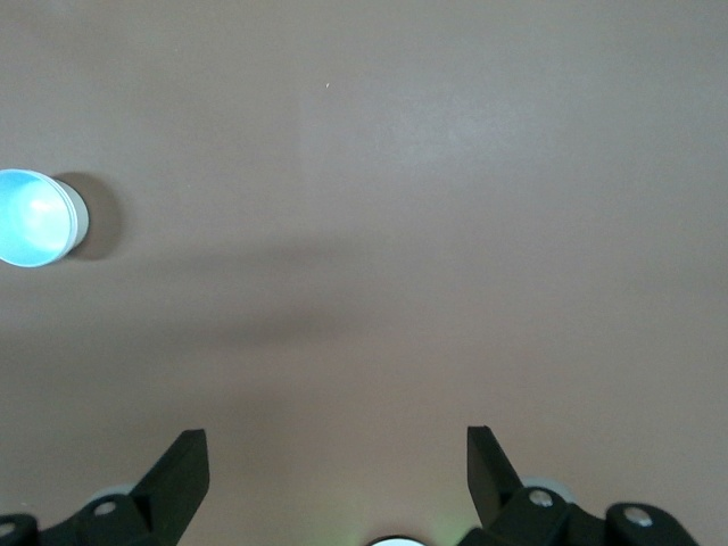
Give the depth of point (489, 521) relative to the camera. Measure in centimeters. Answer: 11.7cm
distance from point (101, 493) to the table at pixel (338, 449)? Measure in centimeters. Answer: 38.7cm
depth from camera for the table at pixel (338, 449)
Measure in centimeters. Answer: 66.9cm
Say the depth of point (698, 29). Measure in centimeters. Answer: 54.2cm
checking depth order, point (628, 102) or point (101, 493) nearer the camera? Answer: Point (628, 102)
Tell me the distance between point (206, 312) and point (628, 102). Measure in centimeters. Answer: 63.3cm
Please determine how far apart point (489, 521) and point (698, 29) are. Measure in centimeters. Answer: 67.9cm
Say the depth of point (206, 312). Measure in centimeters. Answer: 62.9cm
